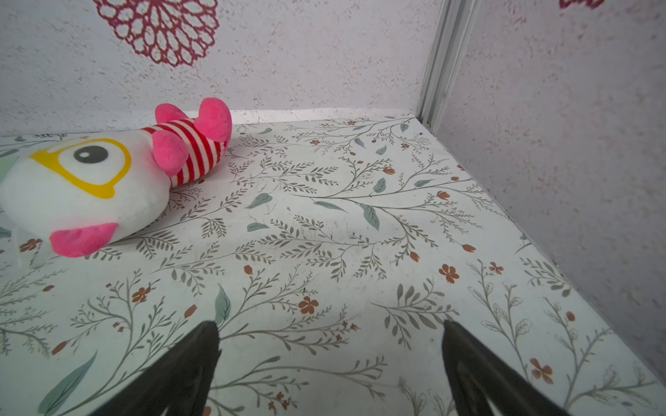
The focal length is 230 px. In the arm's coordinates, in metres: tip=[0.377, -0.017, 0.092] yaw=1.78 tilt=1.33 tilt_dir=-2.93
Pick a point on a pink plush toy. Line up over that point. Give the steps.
Pink plush toy: at (86, 191)
Where the gripper would land: (330, 393)
Gap right in the picture ~ -0.186 m
Gap up in the picture ~ 0.105 m
Picture right, in the arm's axes = (cos(yaw), sin(yaw)) = (cos(1.78), sin(1.78)) = (-0.208, 0.978)
Picture up, in the arm's axes = (-sin(yaw), cos(yaw)) = (-0.978, -0.208)
Move = gap right * picture right + gap up * picture up = -0.186 * (-0.208, 0.978) + 0.105 * (-0.978, -0.208) = (-0.064, -0.204) m
Goal = tip + move = (0.377, -0.017) + (-0.064, -0.204) = (0.313, -0.221) m
Length of the move = sqrt((-0.064)**2 + (-0.204)**2) = 0.214 m
Lined up before the move (within 0.02 m)? 0.214 >= 0.02, so no
